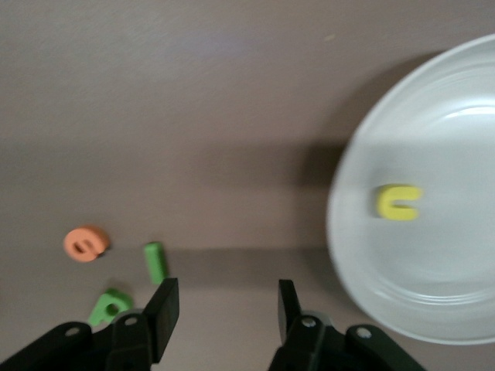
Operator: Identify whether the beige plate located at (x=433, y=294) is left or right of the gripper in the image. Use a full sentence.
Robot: The beige plate located at (x=433, y=294) is positioned to the gripper's right.
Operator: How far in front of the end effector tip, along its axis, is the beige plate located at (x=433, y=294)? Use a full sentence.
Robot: Only counting the approach direction, the beige plate located at (x=433, y=294) is forward of the fingertip plane by 51 millimeters.
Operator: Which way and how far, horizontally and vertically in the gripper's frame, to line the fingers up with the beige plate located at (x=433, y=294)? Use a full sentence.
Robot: Aligning the claw with the beige plate located at (x=433, y=294) in the gripper's own frame takes 147 millimeters to the right and 27 millimeters down.
